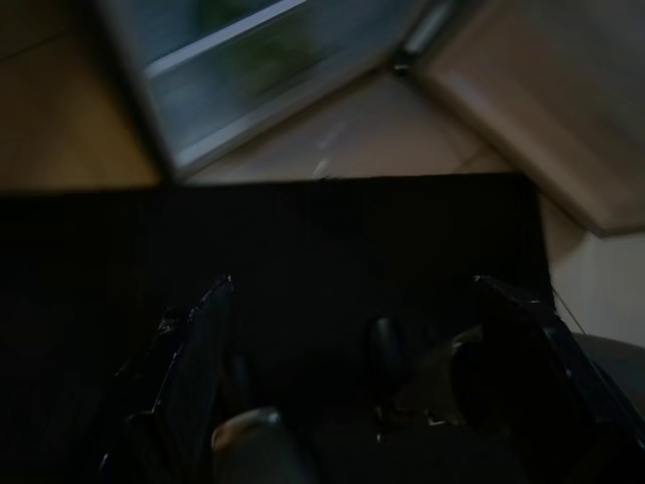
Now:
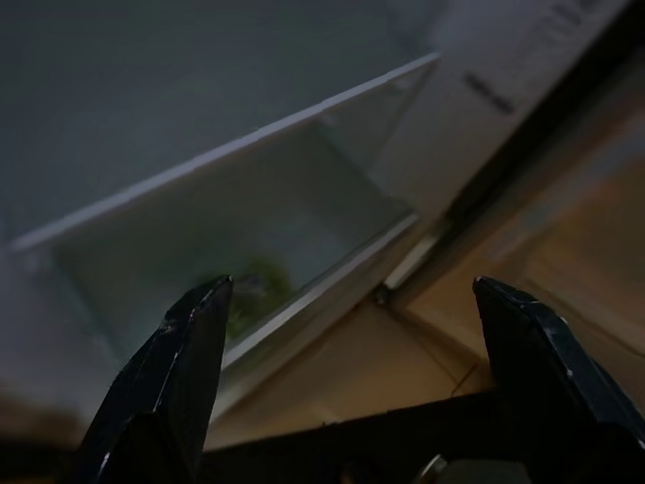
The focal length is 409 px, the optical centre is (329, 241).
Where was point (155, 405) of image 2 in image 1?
on the gripper
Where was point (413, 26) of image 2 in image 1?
out of view
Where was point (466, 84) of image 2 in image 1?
out of view
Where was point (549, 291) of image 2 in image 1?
[591, 34]
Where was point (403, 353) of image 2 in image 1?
[414, 126]
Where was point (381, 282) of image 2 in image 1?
[400, 47]
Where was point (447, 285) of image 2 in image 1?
[476, 38]
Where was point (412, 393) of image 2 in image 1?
[416, 165]
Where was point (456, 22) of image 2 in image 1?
out of view
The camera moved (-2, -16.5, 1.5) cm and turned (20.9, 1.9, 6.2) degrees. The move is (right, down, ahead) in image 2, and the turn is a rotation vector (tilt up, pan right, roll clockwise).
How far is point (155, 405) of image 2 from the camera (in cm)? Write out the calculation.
In image 1: it moves with the camera, so can't triangulate
Estimated depth ≈ 6.5 cm
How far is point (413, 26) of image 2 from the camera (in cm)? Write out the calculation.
In image 1: out of view, so can't triangulate
Estimated depth ≈ 43.8 cm
